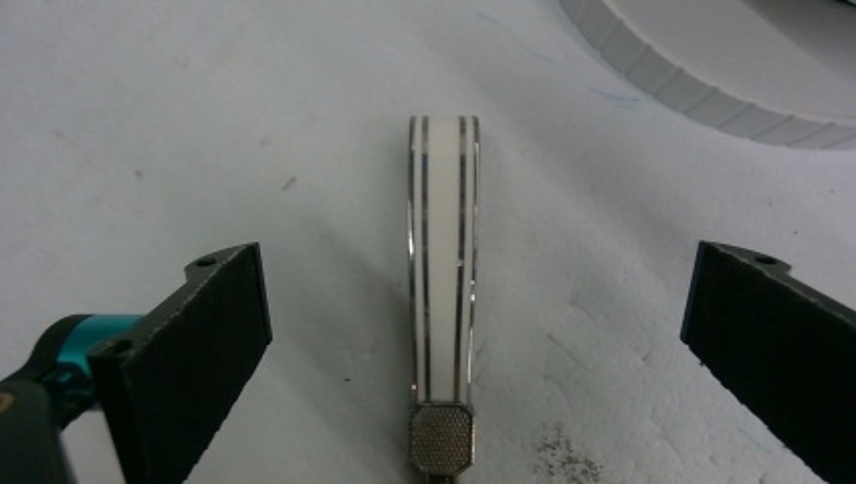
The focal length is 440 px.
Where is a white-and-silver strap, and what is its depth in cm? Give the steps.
Location: (441, 293)
Endpoints: (410, 299), (473, 299)
Span in the image = 473 - 410 = 63 px
Real span ≈ 1.6 cm
Distance from the camera = focal length * real span / span in the image = 440 * 1.6 / 63 = 11.2 cm
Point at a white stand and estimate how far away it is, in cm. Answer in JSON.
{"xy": [727, 81], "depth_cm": 11.3}
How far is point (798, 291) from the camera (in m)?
0.068
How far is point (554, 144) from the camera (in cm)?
12.5
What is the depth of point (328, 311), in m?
0.120
